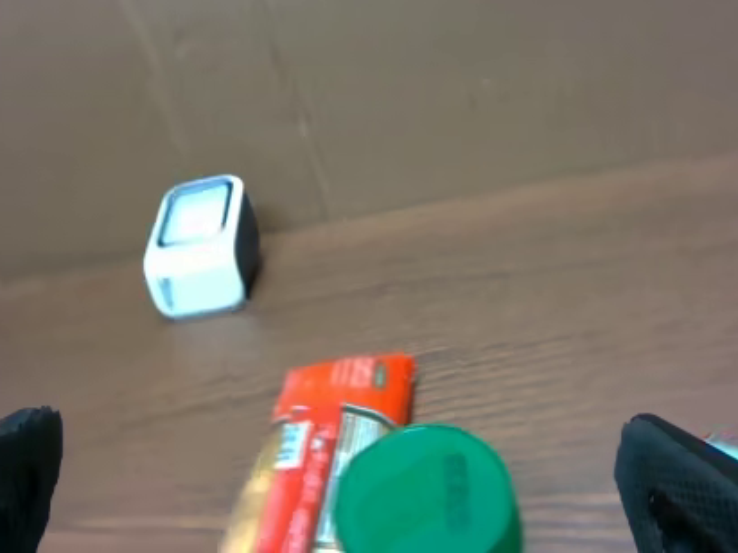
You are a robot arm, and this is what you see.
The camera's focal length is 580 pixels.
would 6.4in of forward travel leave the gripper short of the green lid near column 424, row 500 no
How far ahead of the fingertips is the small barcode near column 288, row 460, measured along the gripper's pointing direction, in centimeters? 14.1cm
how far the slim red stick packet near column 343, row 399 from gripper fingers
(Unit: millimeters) 236mm
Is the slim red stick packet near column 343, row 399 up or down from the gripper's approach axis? down
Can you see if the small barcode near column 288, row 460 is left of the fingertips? yes
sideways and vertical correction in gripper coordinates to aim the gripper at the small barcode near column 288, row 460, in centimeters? left by 2.7cm; down by 15.3cm
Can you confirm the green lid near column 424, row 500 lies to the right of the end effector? yes
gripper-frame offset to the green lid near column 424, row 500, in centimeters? right by 2.8cm; down by 9.6cm; forward by 7.1cm
